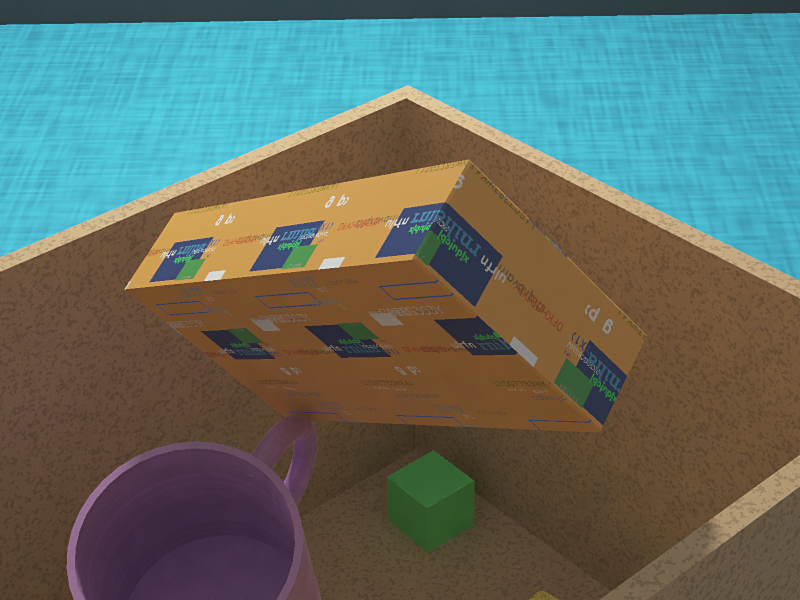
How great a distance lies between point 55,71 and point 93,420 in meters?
0.640

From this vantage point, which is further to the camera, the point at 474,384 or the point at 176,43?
the point at 176,43

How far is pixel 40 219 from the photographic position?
41.59 inches

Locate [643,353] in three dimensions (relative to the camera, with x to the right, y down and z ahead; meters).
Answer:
(0.105, 0.023, 0.658)

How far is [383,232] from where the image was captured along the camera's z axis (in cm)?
46.6

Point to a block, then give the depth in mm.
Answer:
[430, 500], 760 mm

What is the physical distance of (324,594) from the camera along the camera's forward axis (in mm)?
752

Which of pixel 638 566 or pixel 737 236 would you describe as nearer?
pixel 638 566

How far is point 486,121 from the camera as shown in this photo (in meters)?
1.157

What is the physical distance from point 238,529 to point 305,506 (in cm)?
15.7

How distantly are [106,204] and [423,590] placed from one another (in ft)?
1.442

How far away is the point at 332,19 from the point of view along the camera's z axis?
51.75 inches

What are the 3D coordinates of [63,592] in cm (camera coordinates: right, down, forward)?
(-15.6, 13.6, 70.4)

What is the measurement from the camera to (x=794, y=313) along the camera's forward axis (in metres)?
0.580

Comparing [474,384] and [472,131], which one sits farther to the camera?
[472,131]

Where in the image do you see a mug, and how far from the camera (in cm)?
(199, 524), 63.6 cm

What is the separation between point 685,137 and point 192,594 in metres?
0.627

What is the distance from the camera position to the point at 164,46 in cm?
128.0

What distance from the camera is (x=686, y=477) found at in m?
0.669
